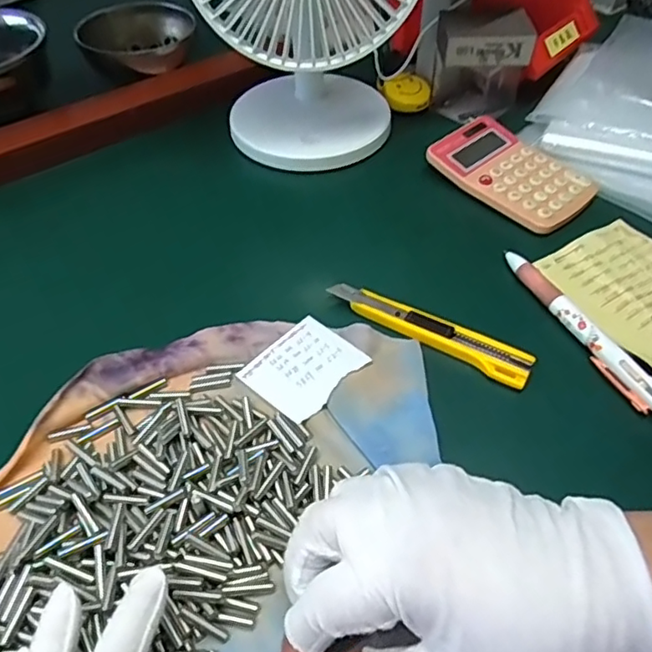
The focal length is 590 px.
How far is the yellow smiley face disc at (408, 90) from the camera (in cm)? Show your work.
Opposite edges: (379, 88), (431, 88)
True span ≈ 4.7 cm
Span in pixels = 431 − 379 = 52 px
Depth = focal length × true span / span in pixels = 590 × 4.7 / 52 = 53.3 cm
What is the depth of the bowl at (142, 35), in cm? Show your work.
Opposite edges: (73, 37), (196, 28)
True span ≈ 11.5 cm
Span in pixels = √((196 − 73)² + (37 − 28)²) = 123 px
Depth = focal length × true span / span in pixels = 590 × 11.5 / 123 = 55.2 cm
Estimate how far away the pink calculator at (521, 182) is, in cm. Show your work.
Opposite edges: (446, 134), (574, 217)
True span ≈ 11.6 cm
Span in pixels = √((574 − 446)² + (217 − 134)²) = 153 px
Depth = focal length × true span / span in pixels = 590 × 11.6 / 153 = 44.7 cm
